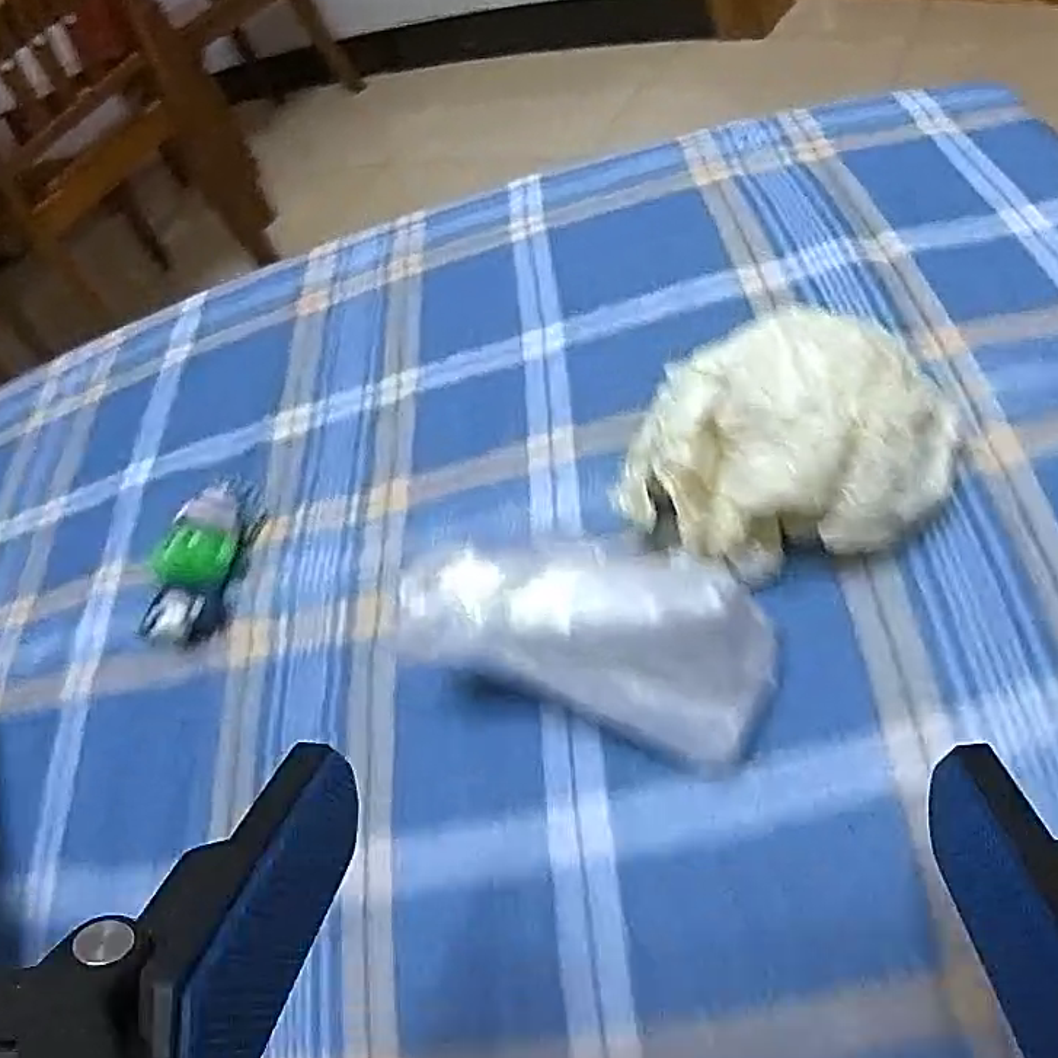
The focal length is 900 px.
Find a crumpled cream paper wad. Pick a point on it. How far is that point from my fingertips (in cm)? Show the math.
Where the fingertips would meet: at (658, 764), depth ≈ 12.9 cm
Crumpled cream paper wad: at (795, 448), depth ≈ 17.2 cm
Forward = object depth - fingertip depth = 17.2 - 12.9 = 4.3 cm
Right of the fingertips ≈ 2.7 cm
Down from the fingertips ≈ -4.9 cm
Straight-line distance = √(forward² + right² + down²) = √(4.3² + 2.7² + (-4.9)²) = 7.1 cm
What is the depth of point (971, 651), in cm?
16.9
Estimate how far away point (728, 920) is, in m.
0.148
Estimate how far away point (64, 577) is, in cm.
25.7
